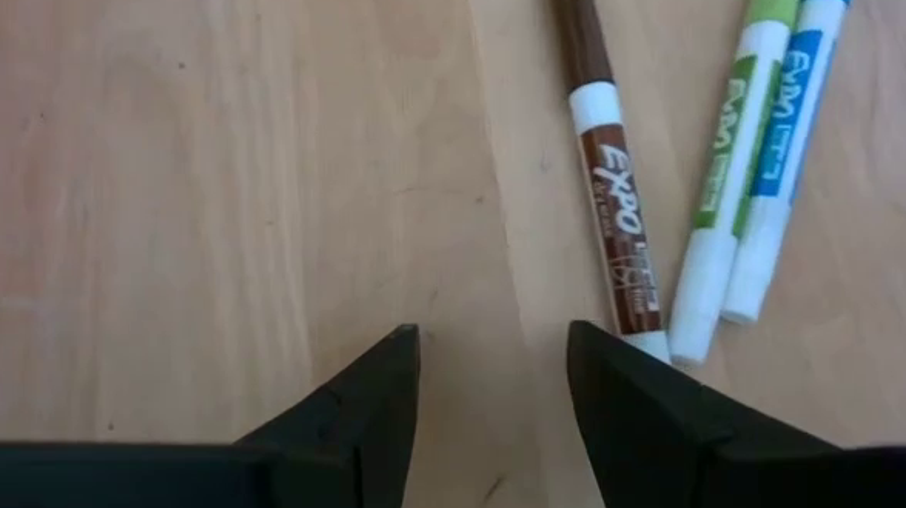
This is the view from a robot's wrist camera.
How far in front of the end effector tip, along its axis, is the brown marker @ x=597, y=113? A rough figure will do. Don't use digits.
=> One inch
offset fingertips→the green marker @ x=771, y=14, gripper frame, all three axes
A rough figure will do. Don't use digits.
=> Right: three inches; up: three inches; forward: two inches
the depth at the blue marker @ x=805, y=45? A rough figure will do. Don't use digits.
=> Five inches
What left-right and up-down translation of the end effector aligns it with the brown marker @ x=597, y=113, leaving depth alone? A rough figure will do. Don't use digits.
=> Right: one inch; up: two inches
